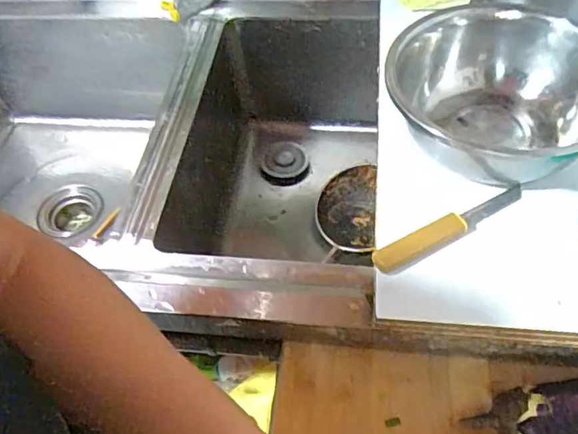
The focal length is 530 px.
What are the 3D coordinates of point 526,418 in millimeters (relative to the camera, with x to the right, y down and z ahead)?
(198, 168, 446)

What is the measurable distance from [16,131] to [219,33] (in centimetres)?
49.7

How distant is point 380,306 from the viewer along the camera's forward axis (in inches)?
18.89

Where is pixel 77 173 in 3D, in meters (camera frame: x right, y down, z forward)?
(-0.405, -0.082, 1.020)

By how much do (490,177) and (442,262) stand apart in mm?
103

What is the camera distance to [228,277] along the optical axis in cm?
55.2

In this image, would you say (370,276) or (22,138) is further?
(22,138)

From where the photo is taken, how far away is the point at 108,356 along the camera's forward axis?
33.1 centimetres

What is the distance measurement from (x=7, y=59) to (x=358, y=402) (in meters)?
0.903

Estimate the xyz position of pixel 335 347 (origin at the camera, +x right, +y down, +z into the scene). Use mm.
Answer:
(47, 133, 543)

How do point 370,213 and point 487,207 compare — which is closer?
point 487,207

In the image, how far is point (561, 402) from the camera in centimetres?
44.6

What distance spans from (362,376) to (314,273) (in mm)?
111

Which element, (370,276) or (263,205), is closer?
(370,276)

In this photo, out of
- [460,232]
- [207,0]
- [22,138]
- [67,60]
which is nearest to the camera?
[460,232]

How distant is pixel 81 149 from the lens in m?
1.013

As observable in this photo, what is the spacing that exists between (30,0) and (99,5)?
0.120 metres

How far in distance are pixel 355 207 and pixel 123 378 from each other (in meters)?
0.607

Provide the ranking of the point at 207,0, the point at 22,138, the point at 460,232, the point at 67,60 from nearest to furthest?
the point at 460,232 → the point at 207,0 → the point at 67,60 → the point at 22,138

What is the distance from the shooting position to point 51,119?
105.1 centimetres

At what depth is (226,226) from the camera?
0.944 metres

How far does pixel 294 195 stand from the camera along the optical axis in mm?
924

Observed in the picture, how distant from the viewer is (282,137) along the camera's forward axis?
1.001 meters
